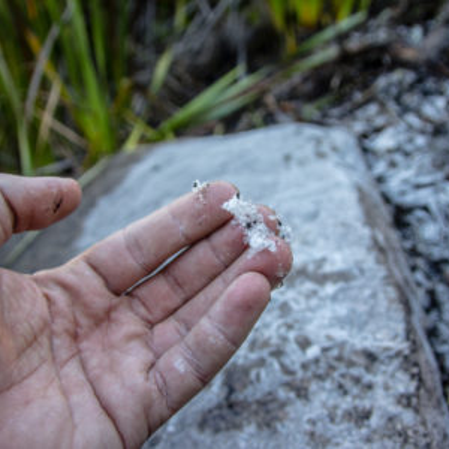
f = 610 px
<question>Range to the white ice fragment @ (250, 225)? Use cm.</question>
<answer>The camera is separated from the white ice fragment @ (250, 225) by 31.6 centimetres.</answer>
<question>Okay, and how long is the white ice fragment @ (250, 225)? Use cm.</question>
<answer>Judging from the image, the white ice fragment @ (250, 225) is about 3.5 centimetres long.</answer>
